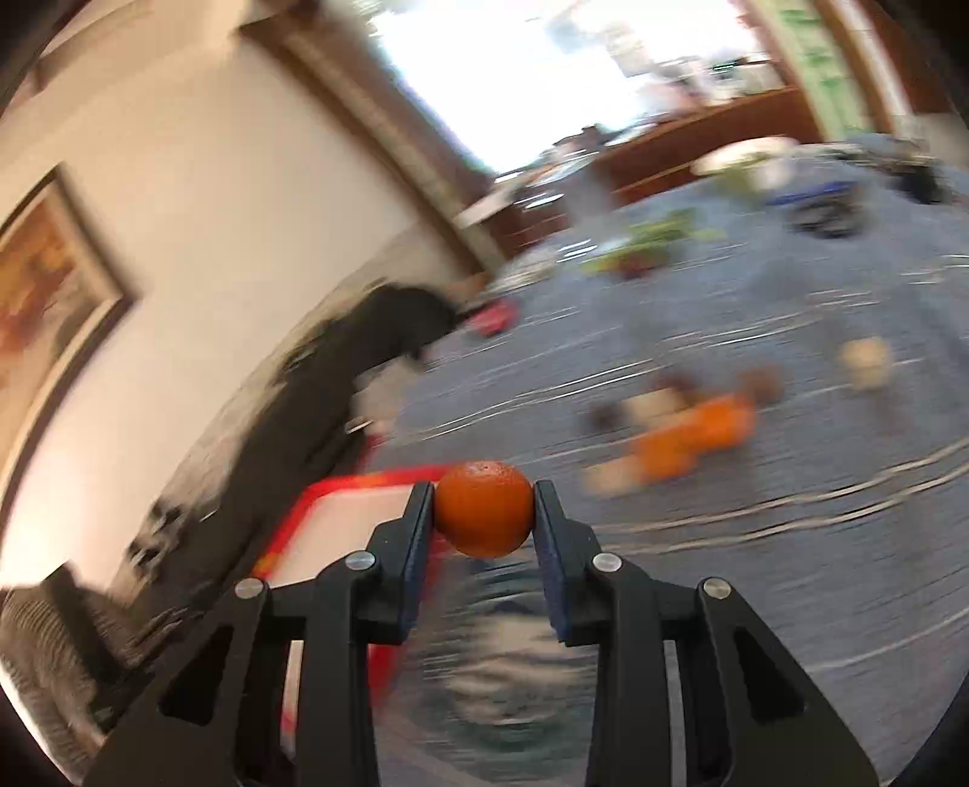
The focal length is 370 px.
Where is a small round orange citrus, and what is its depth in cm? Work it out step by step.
Location: (482, 501)
Opposite edges: (484, 461), (484, 557)
Size in the image = 557 - 461 = 96 px
Real size ~ 2.9 cm
Distance from the camera = focal length * real size / size in the image = 370 * 2.9 / 96 = 11.2 cm
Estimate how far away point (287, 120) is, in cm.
123.0
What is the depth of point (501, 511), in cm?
10.2
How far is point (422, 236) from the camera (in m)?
1.706
